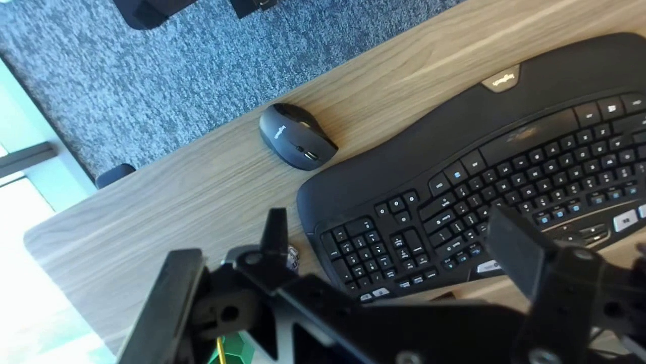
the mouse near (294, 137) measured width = 3 inches
